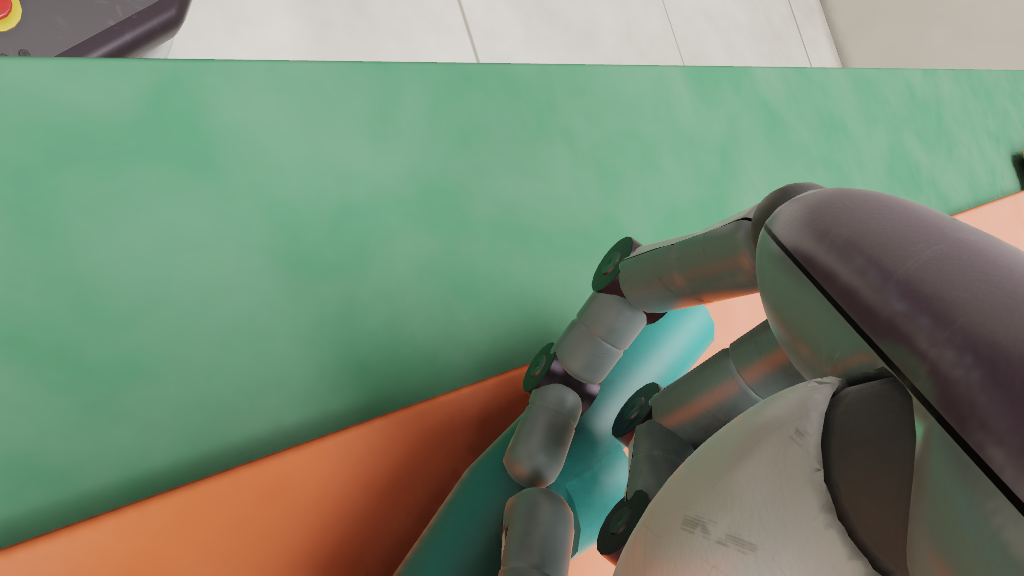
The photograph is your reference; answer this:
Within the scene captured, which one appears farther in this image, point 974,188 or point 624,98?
point 974,188

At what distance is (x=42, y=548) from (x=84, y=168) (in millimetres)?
84

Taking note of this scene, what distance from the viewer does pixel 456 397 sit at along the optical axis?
0.21 meters

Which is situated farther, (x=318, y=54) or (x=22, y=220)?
(x=318, y=54)

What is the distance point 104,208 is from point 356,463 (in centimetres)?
8.5

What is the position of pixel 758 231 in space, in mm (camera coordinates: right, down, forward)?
(42, -10, 129)

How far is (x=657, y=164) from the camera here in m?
0.31

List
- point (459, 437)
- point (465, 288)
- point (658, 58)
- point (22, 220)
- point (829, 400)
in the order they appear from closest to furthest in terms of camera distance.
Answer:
1. point (829, 400)
2. point (22, 220)
3. point (459, 437)
4. point (465, 288)
5. point (658, 58)

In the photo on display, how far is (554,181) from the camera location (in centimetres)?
27.1

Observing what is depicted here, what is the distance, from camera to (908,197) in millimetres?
463

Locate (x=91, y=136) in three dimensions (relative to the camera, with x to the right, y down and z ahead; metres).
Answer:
(-0.099, -0.036, 0.177)

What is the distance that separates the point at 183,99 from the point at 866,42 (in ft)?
7.58

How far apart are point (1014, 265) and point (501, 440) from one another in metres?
0.12

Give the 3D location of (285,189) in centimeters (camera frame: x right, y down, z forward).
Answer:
(-6.2, -2.7, 20.5)

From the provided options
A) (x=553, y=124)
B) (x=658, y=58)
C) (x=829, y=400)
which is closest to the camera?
(x=829, y=400)

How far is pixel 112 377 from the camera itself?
168 millimetres

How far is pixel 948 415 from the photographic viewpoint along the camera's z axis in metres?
0.07

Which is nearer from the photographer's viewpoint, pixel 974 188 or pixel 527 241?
pixel 527 241

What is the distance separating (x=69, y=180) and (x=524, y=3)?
1.32 meters

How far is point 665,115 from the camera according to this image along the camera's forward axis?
0.32m

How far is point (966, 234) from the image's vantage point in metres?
0.09

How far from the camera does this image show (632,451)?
164mm

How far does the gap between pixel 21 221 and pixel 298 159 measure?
0.227 ft
